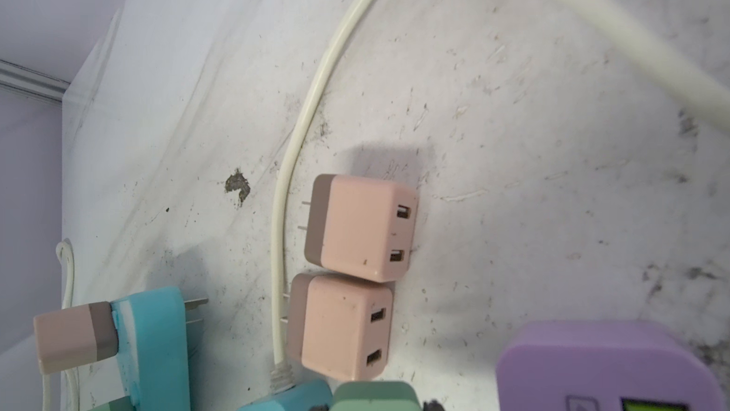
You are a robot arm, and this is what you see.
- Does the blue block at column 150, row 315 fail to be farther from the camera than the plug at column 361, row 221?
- No.
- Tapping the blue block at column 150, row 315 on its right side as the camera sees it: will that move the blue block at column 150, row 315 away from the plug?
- Yes.
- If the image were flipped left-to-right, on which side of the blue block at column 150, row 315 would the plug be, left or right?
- Left.
